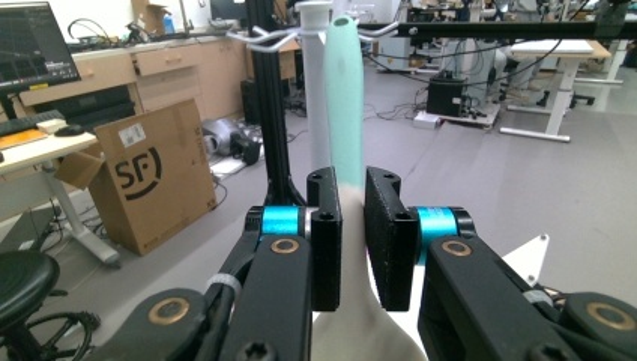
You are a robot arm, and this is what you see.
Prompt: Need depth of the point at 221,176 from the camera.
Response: ~226 cm

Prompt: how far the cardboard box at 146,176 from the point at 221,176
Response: ~75 cm

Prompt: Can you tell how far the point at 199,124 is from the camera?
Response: ~174 cm

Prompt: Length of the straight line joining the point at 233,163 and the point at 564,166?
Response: ~235 cm

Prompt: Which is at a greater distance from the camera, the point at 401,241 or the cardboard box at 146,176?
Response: the cardboard box at 146,176

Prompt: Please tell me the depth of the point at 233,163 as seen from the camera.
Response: ~244 cm

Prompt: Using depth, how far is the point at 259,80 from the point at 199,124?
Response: ~61 cm

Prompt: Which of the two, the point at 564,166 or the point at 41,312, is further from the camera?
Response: the point at 564,166

